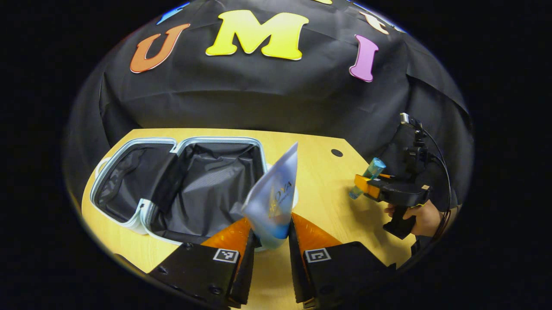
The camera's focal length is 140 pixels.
Operator: please estimate depth for the wooden table at pixel (318,189)
No need to be exact.
Robot: About 356 mm
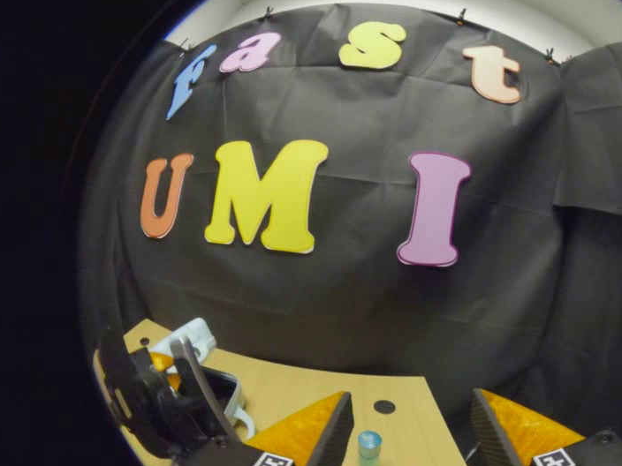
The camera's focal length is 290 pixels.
Operator: please estimate depth for the bottle at pixel (369,455)
No need to be exact.
Robot: About 285 mm
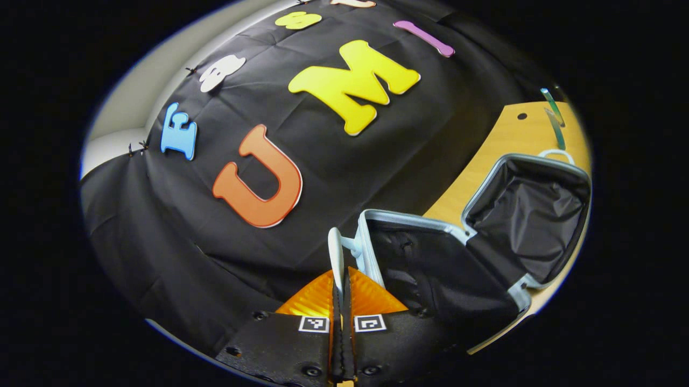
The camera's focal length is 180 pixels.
Operator: please estimate depth for the point at (457,108)
No need to be exact.
Robot: About 391 mm
